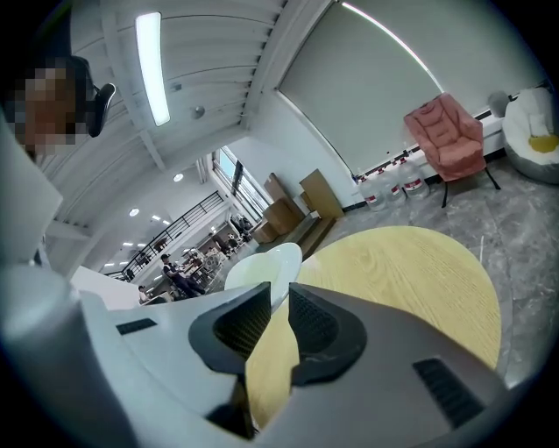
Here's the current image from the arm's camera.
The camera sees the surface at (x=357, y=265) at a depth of 30 centimetres.
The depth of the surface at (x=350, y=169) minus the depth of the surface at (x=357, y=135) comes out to 40 centimetres.
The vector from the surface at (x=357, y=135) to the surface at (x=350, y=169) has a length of 51 centimetres.
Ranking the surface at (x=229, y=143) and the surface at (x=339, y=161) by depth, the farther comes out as the surface at (x=229, y=143).
